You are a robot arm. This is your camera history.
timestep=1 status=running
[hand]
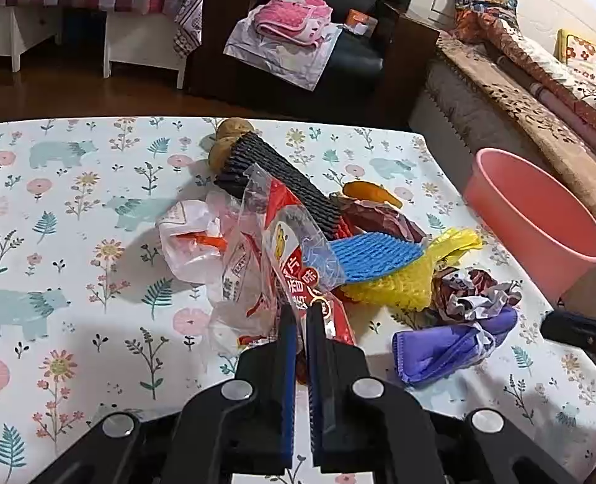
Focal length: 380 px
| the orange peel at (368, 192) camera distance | 328 millimetres. |
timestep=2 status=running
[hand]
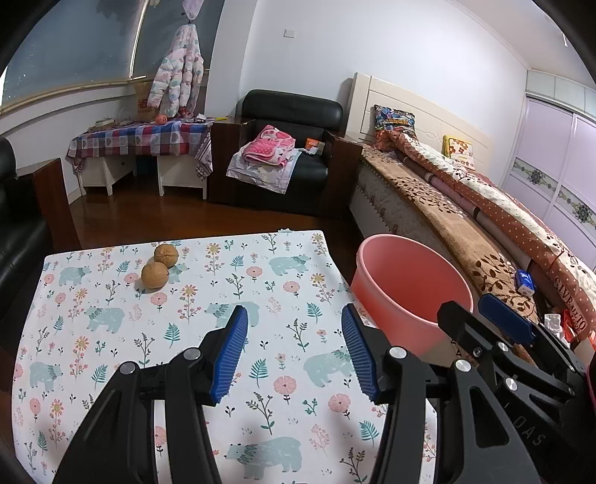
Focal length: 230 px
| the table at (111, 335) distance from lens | 188 millimetres. |
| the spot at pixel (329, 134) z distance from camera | 1393 millimetres. |
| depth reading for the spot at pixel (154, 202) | 1352 millimetres. |
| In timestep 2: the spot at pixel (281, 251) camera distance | 363 millimetres. |
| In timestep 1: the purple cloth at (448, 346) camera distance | 227 millimetres. |
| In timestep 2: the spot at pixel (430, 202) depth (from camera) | 742 millimetres. |
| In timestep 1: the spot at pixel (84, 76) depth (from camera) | 1390 millimetres. |
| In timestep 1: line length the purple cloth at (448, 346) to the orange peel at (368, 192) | 154 millimetres. |
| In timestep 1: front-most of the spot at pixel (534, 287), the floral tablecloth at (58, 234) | The floral tablecloth at (58, 234). |
